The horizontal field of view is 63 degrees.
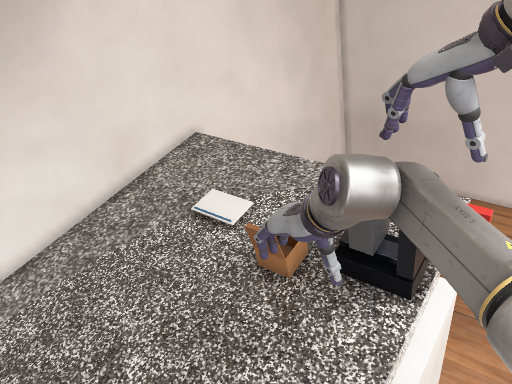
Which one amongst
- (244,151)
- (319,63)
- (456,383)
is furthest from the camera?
(319,63)

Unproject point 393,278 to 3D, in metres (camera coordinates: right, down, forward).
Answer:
(0.253, 0.159, 0.766)

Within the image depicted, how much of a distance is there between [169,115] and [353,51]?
1.194 meters

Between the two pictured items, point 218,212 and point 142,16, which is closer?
point 218,212

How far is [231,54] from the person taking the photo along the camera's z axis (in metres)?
1.470

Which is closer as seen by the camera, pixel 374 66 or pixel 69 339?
pixel 69 339

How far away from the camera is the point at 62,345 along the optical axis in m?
0.834

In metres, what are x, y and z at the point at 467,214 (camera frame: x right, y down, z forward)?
(0.199, 0.021, 0.393)

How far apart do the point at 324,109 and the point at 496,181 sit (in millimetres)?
924

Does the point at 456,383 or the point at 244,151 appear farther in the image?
the point at 456,383

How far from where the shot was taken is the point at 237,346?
76.6 centimetres

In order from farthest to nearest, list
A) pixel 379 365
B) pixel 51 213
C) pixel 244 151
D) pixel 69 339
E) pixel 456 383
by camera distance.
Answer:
pixel 456 383, pixel 244 151, pixel 51 213, pixel 69 339, pixel 379 365

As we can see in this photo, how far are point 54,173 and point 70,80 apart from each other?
0.234m

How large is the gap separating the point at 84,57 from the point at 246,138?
753mm

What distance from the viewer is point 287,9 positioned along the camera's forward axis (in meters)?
1.671

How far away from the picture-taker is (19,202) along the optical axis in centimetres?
99.7

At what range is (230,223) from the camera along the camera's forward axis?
1.005 metres

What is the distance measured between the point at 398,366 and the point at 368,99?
1.722m

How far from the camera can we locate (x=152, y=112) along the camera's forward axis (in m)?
1.252

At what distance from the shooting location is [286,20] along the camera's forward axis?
5.527ft

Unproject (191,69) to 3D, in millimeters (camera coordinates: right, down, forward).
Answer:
(-207, -392, 1335)

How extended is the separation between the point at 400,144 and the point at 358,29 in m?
0.652

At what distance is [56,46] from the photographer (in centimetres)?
97.3
